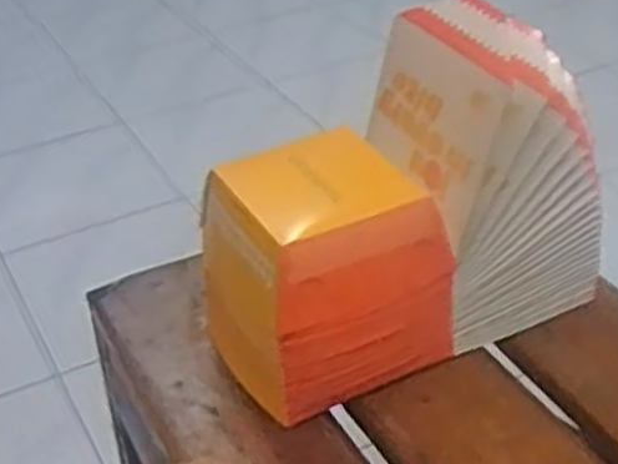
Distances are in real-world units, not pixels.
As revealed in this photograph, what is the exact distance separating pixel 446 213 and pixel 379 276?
2.20 inches

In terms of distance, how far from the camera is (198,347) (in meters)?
0.590

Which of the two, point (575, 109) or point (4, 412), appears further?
point (4, 412)

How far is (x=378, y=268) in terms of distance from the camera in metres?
0.496

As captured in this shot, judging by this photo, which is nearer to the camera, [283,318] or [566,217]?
[283,318]

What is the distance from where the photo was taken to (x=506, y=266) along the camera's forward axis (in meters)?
0.553

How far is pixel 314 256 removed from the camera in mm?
480

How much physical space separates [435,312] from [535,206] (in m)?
0.083

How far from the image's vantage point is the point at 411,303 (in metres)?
0.512

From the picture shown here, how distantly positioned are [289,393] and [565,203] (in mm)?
189

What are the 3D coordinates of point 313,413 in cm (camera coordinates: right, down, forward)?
(0.2, 9.7, 52.4)

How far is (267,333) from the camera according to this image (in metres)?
0.490

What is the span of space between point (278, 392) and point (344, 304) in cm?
6.0

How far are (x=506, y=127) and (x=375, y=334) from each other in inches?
5.02

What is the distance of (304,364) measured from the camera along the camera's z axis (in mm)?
501

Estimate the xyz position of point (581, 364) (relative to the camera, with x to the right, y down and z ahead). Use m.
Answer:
(0.157, 0.076, 0.560)

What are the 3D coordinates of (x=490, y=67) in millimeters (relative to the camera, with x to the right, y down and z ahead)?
(93, -84, 496)

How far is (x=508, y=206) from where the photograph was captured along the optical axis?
53.0cm

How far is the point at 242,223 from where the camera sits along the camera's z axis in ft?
1.651

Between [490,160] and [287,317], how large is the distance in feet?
0.443

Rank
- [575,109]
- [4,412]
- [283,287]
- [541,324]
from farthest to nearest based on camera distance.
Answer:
[4,412]
[541,324]
[575,109]
[283,287]

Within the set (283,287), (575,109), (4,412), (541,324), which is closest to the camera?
(283,287)

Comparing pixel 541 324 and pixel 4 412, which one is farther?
pixel 4 412
